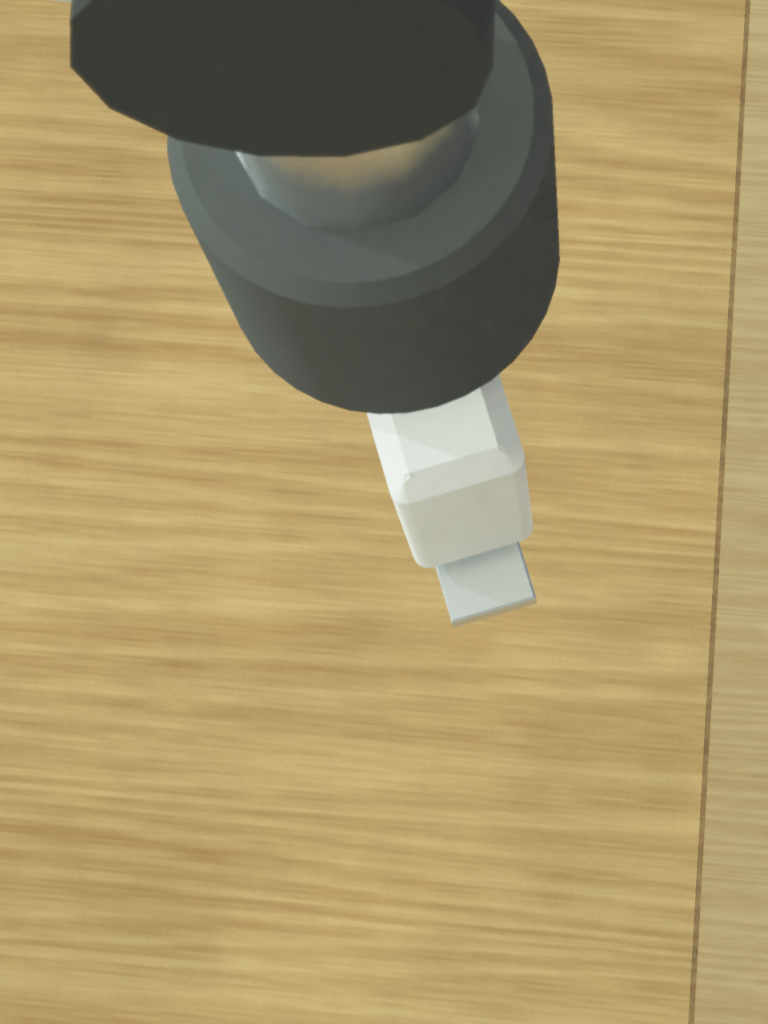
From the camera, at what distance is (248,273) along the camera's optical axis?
314 millimetres

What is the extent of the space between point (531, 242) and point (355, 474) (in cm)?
35.7

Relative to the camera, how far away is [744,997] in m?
1.210

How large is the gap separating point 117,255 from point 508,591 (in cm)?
33.5

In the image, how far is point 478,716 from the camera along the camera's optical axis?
656 mm

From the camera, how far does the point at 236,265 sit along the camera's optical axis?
31.4cm

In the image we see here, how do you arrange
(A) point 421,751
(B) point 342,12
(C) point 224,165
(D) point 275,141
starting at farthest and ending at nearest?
(A) point 421,751, (C) point 224,165, (D) point 275,141, (B) point 342,12

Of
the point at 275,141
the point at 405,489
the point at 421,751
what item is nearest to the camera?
the point at 275,141

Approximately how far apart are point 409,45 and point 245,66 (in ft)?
0.069

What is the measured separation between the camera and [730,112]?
70.7 centimetres

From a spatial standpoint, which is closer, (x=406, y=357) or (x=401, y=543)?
(x=406, y=357)

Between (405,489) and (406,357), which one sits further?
(405,489)

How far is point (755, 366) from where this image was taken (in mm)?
1315

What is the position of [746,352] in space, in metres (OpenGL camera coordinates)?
(0.242, 0.106, -1.318)

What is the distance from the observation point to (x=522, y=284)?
0.336 metres

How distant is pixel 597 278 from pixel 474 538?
0.311 m

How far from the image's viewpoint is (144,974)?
0.641 metres

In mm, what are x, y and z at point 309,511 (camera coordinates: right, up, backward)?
(-26, 0, -678)

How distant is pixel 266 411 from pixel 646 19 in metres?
0.201

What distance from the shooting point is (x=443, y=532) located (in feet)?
1.281

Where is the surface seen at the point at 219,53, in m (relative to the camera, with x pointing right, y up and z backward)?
(-0.020, 0.056, -0.240)

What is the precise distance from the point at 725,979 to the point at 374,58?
3.456 ft
